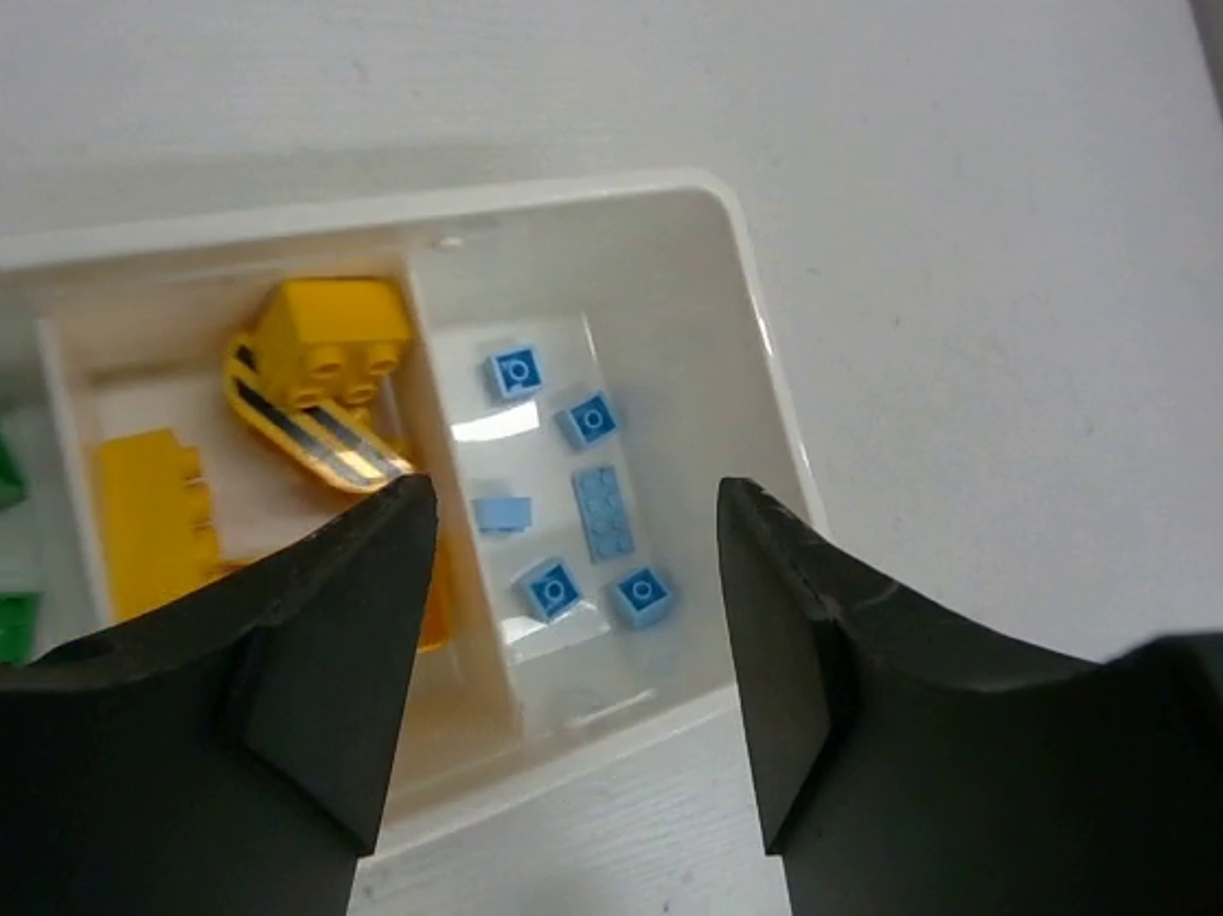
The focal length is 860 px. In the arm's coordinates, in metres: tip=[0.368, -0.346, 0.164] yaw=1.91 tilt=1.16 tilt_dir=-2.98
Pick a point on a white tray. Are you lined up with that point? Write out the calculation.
White tray: pixel (573, 198)
Going straight down, the gripper lands at: (472, 534)
Gap right in the picture ≈ 0.016 m
Gap up in the picture ≈ 0.085 m
Picture right, in the arm's axes = (cos(yaw), sin(yaw)) = (cos(1.91), sin(1.91)) = (-0.333, 0.943)
Picture up, in the arm's axes = (-sin(yaw), cos(yaw)) = (-0.943, -0.333)
Move = gap right * picture right + gap up * picture up = 0.016 * (-0.333, 0.943) + 0.085 * (-0.943, -0.333) = (-0.085, -0.013) m
Target = tip + move = (0.368, -0.346) + (-0.085, -0.013) = (0.283, -0.359) m
Distance to move = sqrt((-0.085)^2 + (-0.013)^2) = 0.086 m
Lined up (within 0.02 m)? 0.086 >= 0.02, so no
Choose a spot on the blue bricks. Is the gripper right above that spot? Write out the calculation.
Blue bricks: pixel (588, 419)
Going straight down, the gripper lands at: (472, 534)
Gap right in the picture ≈ 0.054 m
Gap up in the picture ≈ 0.047 m
Picture right, in the arm's axes = (cos(yaw), sin(yaw)) = (cos(1.91), sin(1.91)) = (-0.333, 0.943)
Picture up, in the arm's axes = (-sin(yaw), cos(yaw)) = (-0.943, -0.333)
Move = gap right * picture right + gap up * picture up = 0.054 * (-0.333, 0.943) + 0.047 * (-0.943, -0.333) = (-0.062, 0.035) m
Target = tip + move = (0.368, -0.346) + (-0.062, 0.035) = (0.306, -0.311) m
Distance to move = sqrt((-0.062)^2 + 0.035^2) = 0.071 m
Lined up (within 0.02 m)? 0.071 >= 0.02, so no
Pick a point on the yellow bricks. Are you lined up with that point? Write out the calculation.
Yellow bricks: pixel (154, 500)
Going straight down, the gripper lands at: (472, 534)
Gap right in the picture ≈ -0.078 m
Gap up in the picture ≈ 0.007 m
Picture right, in the arm's axes = (cos(yaw), sin(yaw)) = (cos(1.91), sin(1.91)) = (-0.333, 0.943)
Picture up, in the arm's axes = (-sin(yaw), cos(yaw)) = (-0.943, -0.333)
Move = gap right * picture right + gap up * picture up = -0.078 * (-0.333, 0.943) + 0.007 * (-0.943, -0.333) = (0.019, -0.076) m
Target = tip + move = (0.368, -0.346) + (0.019, -0.076) = (0.387, -0.422) m
Distance to move = sqrt(0.019^2 + (-0.076)^2) = 0.078 m
Lined up (within 0.02 m)? 0.078 >= 0.02, so no
